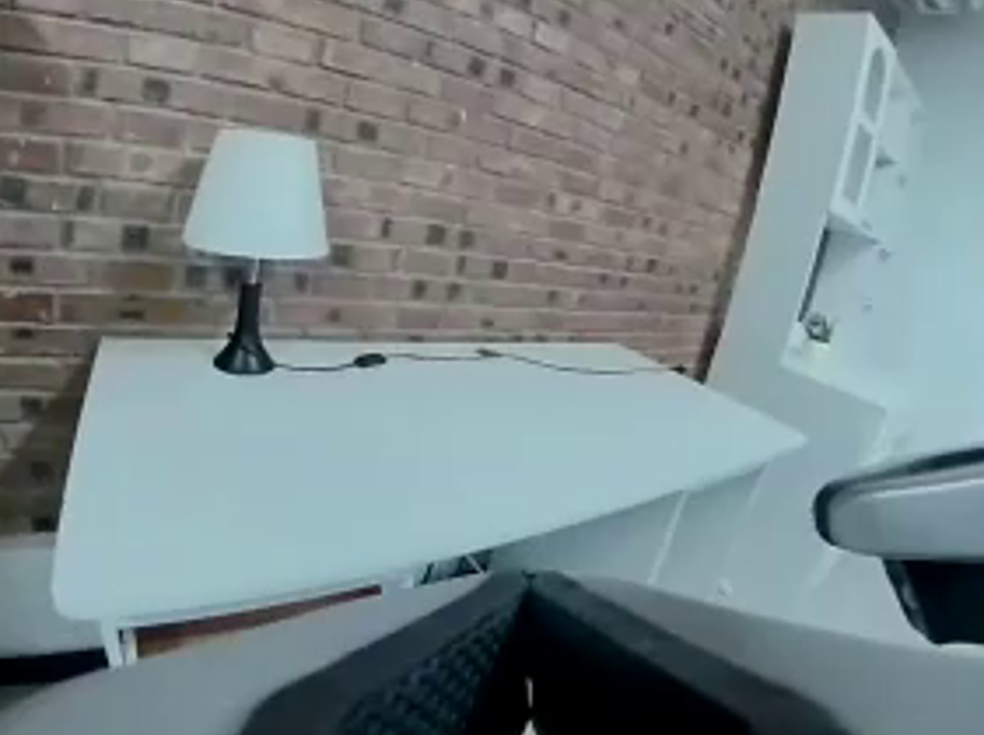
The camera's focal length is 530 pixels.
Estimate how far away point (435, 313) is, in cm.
116.2
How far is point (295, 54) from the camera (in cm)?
82.6
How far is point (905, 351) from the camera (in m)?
2.24
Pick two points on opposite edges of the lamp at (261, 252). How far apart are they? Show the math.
Actual size ~ 16.5 cm
Opposite edges: (211, 252), (327, 252)
Size in pixels = 327 - 211 = 116 px
